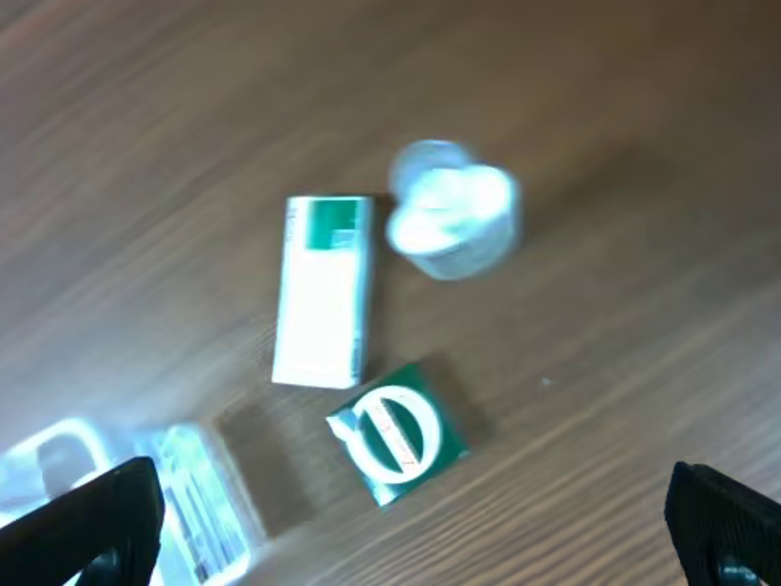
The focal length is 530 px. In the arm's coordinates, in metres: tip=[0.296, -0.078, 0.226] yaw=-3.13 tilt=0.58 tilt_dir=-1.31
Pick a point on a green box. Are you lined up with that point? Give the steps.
Green box: at (397, 437)
Going straight down, the gripper lands at: (489, 399)
Offset right in the image ≈ -0.052 m
Offset up in the image ≈ -0.021 m
Image right, in the arm's axes = (cos(yaw), sin(yaw)) = (cos(-3.13), sin(-3.13)) = (-1.000, -0.012)
Image up, in the arm's axes = (-sin(yaw), cos(yaw)) = (0.012, -1.000)
Move = offset right · image right + offset up · image up = -0.052 · (-1.000, -0.012) + (-0.021) · (0.012, -1.000) = (0.052, 0.022) m
Target = tip + move = (0.296, -0.078) + (0.052, 0.022) = (0.348, -0.056) m
Length of the move = √(0.052² + 0.022²) = 0.056 m
Lined up (within 0.02 m)? 0.056 ≥ 0.02, so no
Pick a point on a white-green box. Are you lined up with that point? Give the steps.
White-green box: at (326, 266)
Going straight down, the gripper lands at: (489, 399)
Offset right in the image ≈ -0.100 m
Offset up in the image ≈ 0.081 m
Image right, in the arm's axes = (cos(yaw), sin(yaw)) = (cos(-3.13), sin(-3.13)) = (-1.000, -0.012)
Image up, in the arm's axes = (-sin(yaw), cos(yaw)) = (0.012, -1.000)
Move = offset right · image right + offset up · image up = -0.100 · (-1.000, -0.012) + 0.081 · (0.012, -1.000) = (0.101, -0.080) m
Target = tip + move = (0.296, -0.078) + (0.101, -0.080) = (0.397, -0.158) m
Length of the move = √(0.101² + (-0.080)²) = 0.129 m
Lined up (within 0.02 m)? 0.129 ≥ 0.02, so no
